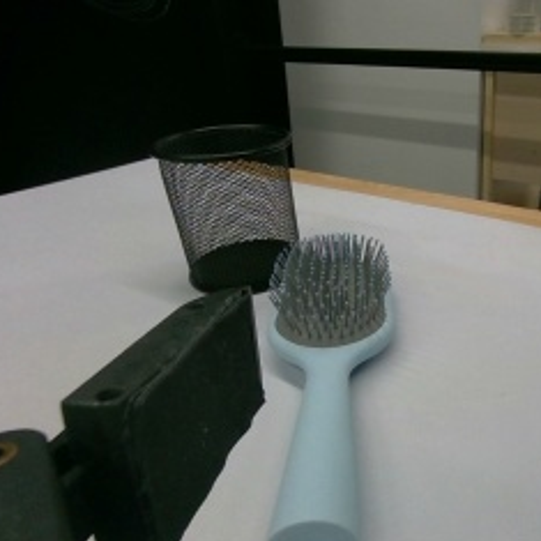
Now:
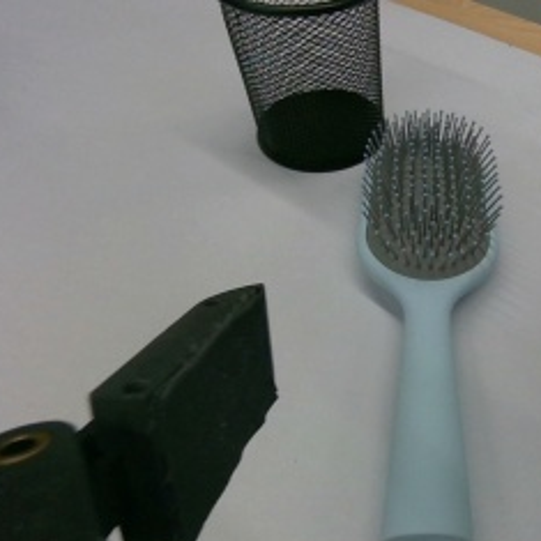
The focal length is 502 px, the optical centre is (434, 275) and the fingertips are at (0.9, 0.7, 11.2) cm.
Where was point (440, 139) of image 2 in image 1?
[340, 248]
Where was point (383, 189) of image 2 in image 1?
[288, 285]
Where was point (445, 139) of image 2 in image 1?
[344, 248]
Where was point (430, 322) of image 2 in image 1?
[327, 377]
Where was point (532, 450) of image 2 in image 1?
[431, 477]
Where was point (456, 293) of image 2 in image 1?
[355, 357]
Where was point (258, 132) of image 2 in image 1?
[191, 272]
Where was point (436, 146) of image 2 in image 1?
[335, 253]
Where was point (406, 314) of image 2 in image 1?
[307, 375]
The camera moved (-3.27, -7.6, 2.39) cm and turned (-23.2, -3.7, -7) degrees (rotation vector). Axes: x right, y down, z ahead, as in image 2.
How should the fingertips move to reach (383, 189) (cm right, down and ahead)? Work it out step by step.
In image 1: (288, 285)
Lens distortion: small
Corrected for the turn = (288, 285) rotated by (23.2, 3.7, 7) degrees = (325, 56)
Parallax in y = 56 − 189 = -133 px
Pixels from centre = 56 − 275 = -219 px
Depth = (focal length × move down − pixels from centre × move ahead) ÷ parallax = (502 × (-7.6) − (-219) × 2.39) ÷ (-133) = (-3815.2 − (-523.41)) ÷ (-133) = -3291.79 ÷ (-133) = 24.8 cm
Right of the camera = (x − centre x) × depth ÷ focal length = (383 − 434) × 24.8 ÷ 502 = -2.5 cm
Down from the camera = (y − centre y) × depth ÷ focal length = (189 − 275) × 24.8 ÷ 502 = -4.2 cm
From the fingertips = (right, down, depth) − fingertips = (-2.5, -4.2, 24.8) − (0.9, 0.7, 11.2) = (-3.4, -4.9, 13.6) cm
If I closed now, would that point be between the fingertips? no
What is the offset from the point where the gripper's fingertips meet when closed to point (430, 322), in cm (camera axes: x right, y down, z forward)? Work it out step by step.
In image 1: (327, 377)
Lens distortion: small
Corrected for the turn = (327, 377) rotated by (23.2, 3.7, 7) degrees = (361, 159)
Parallax in y = 159 − 322 = -163 px
Pixels from centre = 159 − 275 = -116 px
Depth = (focal length × move down − pixels from centre × move ahead) ÷ parallax = (502 × (-7.6) − (-116) × 2.39) ÷ (-163) = (-3815.2 − (-277.24)) ÷ (-163) = -3537.96 ÷ (-163) = 21.7 cm
Right of the camera = (x − centre x) × depth ÷ focal length = (430 − 434) × 21.7 ÷ 502 = -0.2 cm
Down from the camera = (y − centre y) × depth ÷ focal length = (322 − 275) × 21.7 ÷ 502 = 2.0 cm
From the fingertips = (right, down, depth) − fingertips = (-0.2, 2.0, 21.7) − (0.9, 0.7, 11.2) = (-1.1, 1.3, 10.5) cm
If I closed now, would that point be between the fingertips? no
